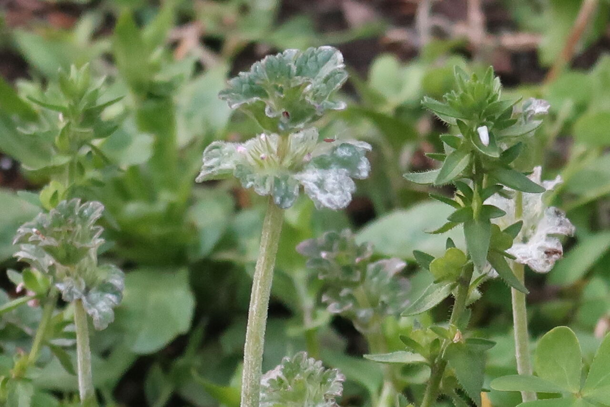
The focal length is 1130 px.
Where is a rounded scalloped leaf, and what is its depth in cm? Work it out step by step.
Location: (289, 88)
Opposite edges: (228, 105), (346, 72)
Span in the image = sqrt((346 - 228)^2 + (105 - 72)^2) = 123 px
Real span ≈ 1.9 cm
Depth = focal length * real span / span in the image = 1130 * 1.9 / 123 = 17.5 cm
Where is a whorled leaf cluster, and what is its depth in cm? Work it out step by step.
Location: (482, 162)
Opposite edges: (480, 78), (483, 267)
Span in the image = sqrt((483 - 480)^2 + (267 - 78)^2) = 189 px
Real span ≈ 2.9 cm
Depth = focal length * real span / span in the image = 1130 * 2.9 / 189 = 17.3 cm
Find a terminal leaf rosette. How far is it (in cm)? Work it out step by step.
Location: (291, 167)
Opposite edges: (204, 161), (368, 172)
Span in the image = sqrt((368 - 204)^2 + (172 - 161)^2) = 164 px
Real span ≈ 2.6 cm
Depth = focal length * real span / span in the image = 1130 * 2.6 / 164 = 17.9 cm
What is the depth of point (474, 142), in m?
0.168
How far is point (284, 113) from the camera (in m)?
0.174
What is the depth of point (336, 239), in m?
0.218
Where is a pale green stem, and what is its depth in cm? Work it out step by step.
Location: (522, 317)
Opposite edges: (518, 192), (525, 401)
Span in the image = sqrt((525 - 518)^2 + (401 - 192)^2) = 209 px
Real span ≈ 3.6 cm
Depth = focal length * real span / span in the image = 1130 * 3.6 / 209 = 19.5 cm
